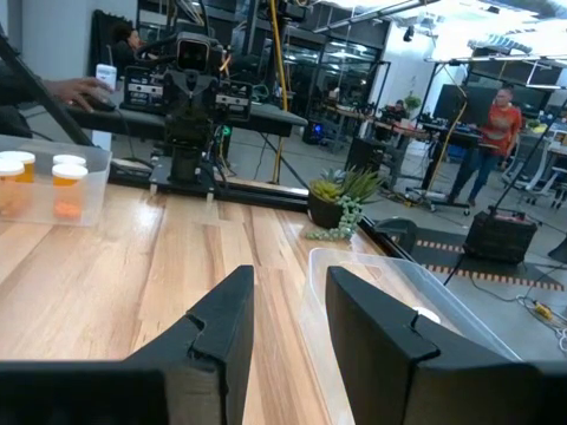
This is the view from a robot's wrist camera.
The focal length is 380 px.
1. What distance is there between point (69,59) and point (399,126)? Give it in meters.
4.01 m
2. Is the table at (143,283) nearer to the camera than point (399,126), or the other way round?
the table at (143,283)
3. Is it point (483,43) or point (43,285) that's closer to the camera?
point (43,285)
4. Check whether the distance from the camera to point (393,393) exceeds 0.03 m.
yes
